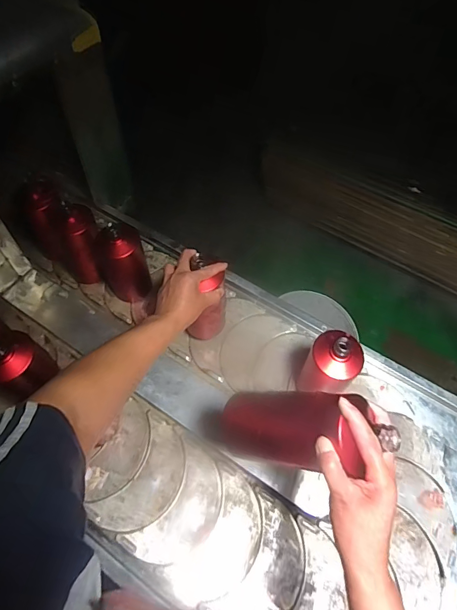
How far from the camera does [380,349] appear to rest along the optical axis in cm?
162.2

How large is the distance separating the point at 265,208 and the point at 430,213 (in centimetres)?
69.0

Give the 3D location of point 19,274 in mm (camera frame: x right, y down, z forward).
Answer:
(-452, -75, 857)

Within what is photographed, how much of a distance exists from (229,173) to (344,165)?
0.511m

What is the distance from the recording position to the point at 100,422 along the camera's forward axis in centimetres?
45.2

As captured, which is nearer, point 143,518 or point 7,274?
point 143,518

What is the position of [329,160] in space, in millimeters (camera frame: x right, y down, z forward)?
(439, -627, 1571)

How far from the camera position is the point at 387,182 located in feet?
4.921

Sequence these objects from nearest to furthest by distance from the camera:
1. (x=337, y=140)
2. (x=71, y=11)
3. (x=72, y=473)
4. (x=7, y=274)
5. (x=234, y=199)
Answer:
(x=72, y=473), (x=71, y=11), (x=7, y=274), (x=337, y=140), (x=234, y=199)

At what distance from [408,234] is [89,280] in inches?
49.30

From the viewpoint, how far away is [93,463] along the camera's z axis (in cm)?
71.9

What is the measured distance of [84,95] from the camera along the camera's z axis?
2.448ft

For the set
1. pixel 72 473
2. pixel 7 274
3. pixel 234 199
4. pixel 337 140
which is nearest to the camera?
pixel 72 473

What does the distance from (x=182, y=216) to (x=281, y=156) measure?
1.736ft

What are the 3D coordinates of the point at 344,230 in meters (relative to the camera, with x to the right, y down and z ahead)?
(0.515, -0.335, 1.656)

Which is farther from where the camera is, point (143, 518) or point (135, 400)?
point (135, 400)

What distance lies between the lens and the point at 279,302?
2.851 ft

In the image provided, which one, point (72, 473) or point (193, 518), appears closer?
point (72, 473)

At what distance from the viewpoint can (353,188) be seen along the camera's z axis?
1574 mm

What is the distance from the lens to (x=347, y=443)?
1.381ft

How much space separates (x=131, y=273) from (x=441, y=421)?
2.189ft

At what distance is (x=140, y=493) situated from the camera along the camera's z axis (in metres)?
0.707

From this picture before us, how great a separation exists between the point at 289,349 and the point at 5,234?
608 millimetres
